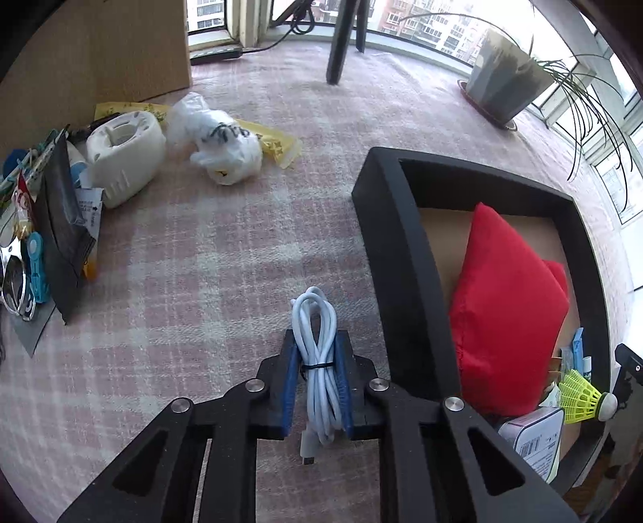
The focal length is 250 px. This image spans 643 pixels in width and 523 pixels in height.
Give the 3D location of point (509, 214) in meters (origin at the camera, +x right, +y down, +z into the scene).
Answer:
(0.193, -0.060, 0.189)

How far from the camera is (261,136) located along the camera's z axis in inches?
5.96

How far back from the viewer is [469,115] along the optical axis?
24.8 cm

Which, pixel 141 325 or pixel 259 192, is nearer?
pixel 141 325

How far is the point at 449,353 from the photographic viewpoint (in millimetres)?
89

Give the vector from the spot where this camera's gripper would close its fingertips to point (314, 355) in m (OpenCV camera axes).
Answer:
(-0.001, 0.002, -0.022)

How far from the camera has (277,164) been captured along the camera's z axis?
0.525 ft

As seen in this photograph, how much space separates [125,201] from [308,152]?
0.463ft

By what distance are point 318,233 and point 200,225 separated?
7.3 cm

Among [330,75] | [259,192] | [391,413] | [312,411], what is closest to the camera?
[391,413]

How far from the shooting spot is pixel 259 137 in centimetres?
15.1

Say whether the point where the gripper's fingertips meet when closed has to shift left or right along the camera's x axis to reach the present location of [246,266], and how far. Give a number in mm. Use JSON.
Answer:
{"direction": "left", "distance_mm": 39}

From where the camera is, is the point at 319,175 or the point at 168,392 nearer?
the point at 168,392

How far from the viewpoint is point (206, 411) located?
6.5 cm

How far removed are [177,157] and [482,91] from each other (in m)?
0.414

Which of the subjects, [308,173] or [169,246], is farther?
[308,173]

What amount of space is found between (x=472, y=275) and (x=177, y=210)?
18.5cm

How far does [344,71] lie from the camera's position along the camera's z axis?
223 mm

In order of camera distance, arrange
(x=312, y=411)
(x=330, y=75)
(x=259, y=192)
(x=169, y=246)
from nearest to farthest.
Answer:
(x=312, y=411) → (x=169, y=246) → (x=259, y=192) → (x=330, y=75)

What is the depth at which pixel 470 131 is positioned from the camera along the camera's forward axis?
0.230 meters

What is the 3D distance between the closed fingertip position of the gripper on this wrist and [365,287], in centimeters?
4.1

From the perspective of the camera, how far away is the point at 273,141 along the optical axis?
0.153 m

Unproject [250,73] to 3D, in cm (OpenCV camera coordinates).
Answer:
(-7.3, -21.9, 19.9)

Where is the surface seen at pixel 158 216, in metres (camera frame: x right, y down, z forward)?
(-0.104, -0.037, 0.135)

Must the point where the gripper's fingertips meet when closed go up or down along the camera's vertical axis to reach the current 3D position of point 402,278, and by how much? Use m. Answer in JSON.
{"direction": "up", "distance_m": 0.033}

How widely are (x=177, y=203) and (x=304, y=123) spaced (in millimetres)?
119

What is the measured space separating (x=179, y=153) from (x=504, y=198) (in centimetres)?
27.0
